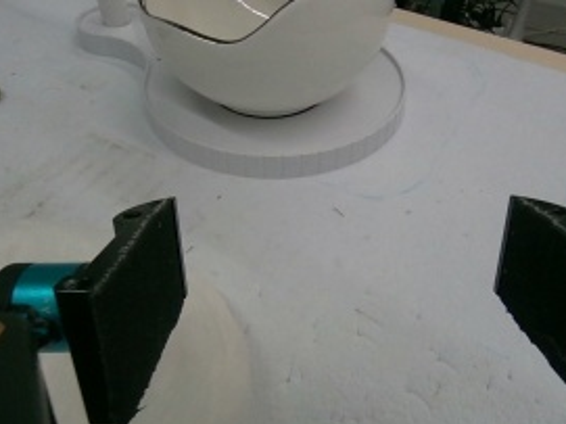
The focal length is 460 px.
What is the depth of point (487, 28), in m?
1.76
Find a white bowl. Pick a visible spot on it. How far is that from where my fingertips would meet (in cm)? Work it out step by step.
Where the fingertips would meet: at (340, 276), depth ≈ 11.2 cm
White bowl: at (266, 55), depth ≈ 20.5 cm
Ahead = object depth − fingertip depth = 20.5 − 11.2 = 9.3 cm
Right of the fingertips ≈ -2.6 cm
Down from the fingertips ≈ -9.5 cm
Distance = √(ahead² + right² + down²) = √(9.3² + (-2.6)² + (-9.5)²) = 13.5 cm
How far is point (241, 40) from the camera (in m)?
0.20
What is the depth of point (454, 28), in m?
0.38
